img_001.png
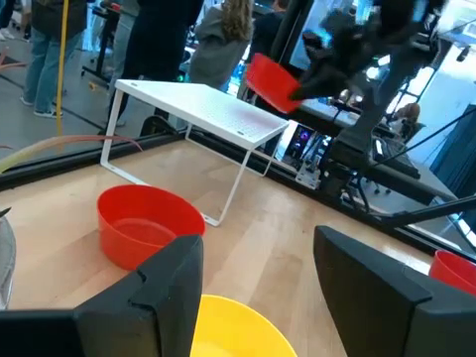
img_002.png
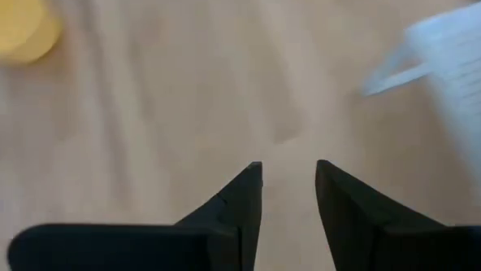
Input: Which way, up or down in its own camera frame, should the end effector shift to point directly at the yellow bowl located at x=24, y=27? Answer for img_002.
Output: up
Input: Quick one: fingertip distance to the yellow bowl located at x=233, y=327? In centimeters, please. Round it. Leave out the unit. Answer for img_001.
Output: 19
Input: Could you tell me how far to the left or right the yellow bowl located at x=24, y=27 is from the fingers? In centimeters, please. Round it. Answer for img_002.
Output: left: 33
